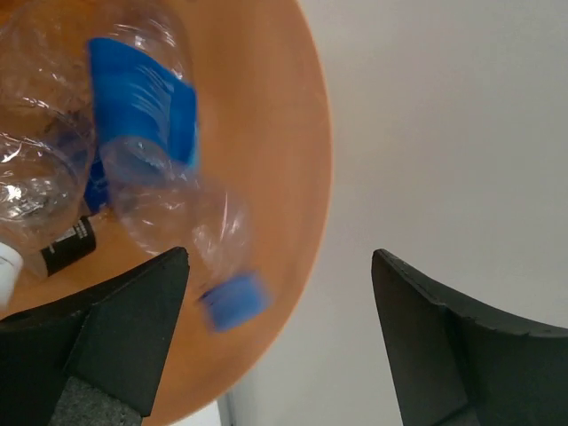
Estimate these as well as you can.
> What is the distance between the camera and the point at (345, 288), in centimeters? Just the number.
41.0
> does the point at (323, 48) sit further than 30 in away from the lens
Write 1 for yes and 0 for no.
0
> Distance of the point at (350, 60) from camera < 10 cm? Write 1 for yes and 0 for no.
0
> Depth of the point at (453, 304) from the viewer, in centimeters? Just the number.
8.5
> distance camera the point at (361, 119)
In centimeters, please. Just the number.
34.1
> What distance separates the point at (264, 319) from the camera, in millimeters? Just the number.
213
